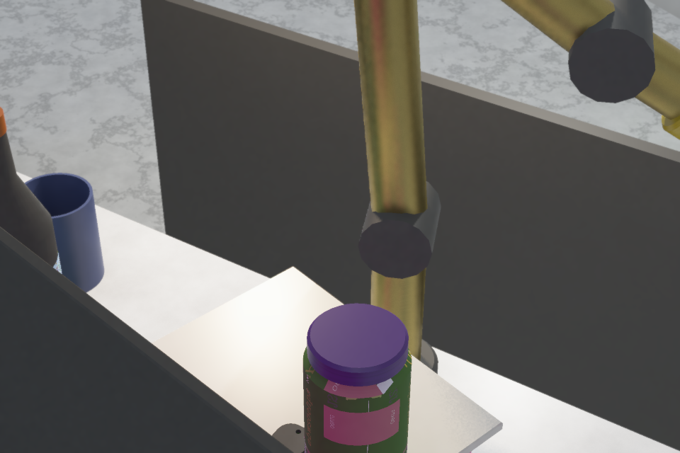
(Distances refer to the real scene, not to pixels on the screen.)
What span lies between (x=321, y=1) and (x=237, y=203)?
1.94 m

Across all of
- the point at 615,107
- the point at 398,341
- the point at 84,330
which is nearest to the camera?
the point at 84,330

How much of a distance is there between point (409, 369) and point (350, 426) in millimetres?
49

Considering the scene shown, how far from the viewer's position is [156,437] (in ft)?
1.94

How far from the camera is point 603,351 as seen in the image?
146.6cm

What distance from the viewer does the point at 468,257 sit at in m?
1.51

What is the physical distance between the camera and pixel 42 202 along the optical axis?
126.1cm

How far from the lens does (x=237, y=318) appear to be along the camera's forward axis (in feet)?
3.06

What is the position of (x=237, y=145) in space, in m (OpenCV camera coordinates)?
(-0.139, -0.110, 1.634)

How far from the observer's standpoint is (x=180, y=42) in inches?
62.65

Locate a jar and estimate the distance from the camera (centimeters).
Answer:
(356, 381), 69.6 centimeters

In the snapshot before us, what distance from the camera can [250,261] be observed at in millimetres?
1750

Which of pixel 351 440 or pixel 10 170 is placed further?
pixel 10 170

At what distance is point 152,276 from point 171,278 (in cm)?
2.1

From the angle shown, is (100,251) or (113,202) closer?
(100,251)

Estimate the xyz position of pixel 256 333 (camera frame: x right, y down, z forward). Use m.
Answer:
(-0.064, 0.081, 0.918)

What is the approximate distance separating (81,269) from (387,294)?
358mm

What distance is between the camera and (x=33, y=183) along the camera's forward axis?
1.24m
